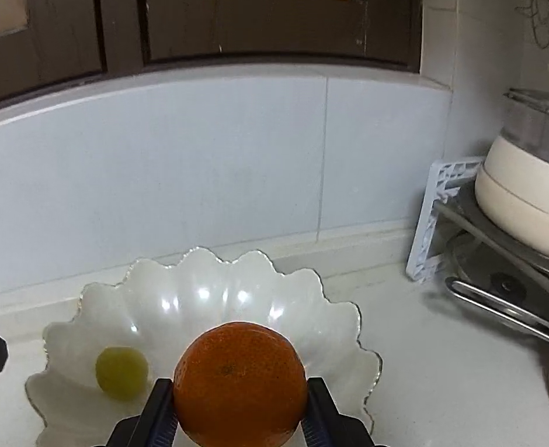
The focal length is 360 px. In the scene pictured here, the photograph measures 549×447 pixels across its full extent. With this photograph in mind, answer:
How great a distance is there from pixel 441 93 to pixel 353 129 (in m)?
0.141

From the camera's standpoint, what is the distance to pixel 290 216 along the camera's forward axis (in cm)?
42.0

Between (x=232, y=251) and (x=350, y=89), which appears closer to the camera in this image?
(x=350, y=89)

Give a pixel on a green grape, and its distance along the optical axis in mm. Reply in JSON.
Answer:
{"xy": [121, 372], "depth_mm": 264}

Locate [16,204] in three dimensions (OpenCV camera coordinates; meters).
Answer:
(-0.254, -0.031, 0.294)

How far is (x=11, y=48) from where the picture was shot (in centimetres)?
27.7

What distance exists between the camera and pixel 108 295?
0.329m

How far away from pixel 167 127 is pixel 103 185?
8.4 cm

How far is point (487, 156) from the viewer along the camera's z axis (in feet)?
1.160

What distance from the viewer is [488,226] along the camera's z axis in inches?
13.10

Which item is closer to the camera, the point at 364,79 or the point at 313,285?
the point at 313,285

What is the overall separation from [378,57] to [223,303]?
370 mm

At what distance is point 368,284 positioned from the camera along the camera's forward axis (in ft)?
1.488

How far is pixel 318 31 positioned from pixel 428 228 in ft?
0.879

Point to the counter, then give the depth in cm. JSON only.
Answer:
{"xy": [438, 391], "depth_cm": 30.5}

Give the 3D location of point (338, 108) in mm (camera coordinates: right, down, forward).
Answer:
(70, -126, 375)

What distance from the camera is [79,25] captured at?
29.8 centimetres

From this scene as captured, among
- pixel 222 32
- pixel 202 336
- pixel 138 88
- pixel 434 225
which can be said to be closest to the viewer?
pixel 202 336

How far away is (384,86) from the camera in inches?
14.95
